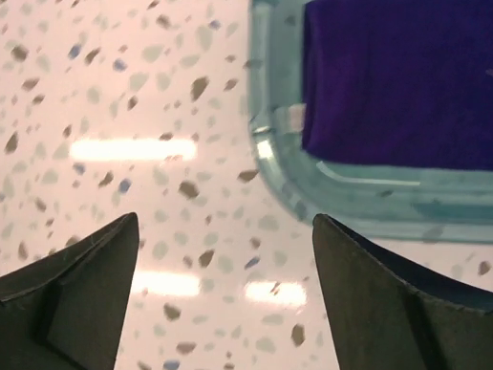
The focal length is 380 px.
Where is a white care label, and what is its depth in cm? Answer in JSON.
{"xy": [295, 110], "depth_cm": 33.7}
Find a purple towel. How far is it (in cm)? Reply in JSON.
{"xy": [415, 71], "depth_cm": 31.5}
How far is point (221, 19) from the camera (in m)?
0.369
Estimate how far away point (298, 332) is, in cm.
35.7
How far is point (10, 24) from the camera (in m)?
0.423
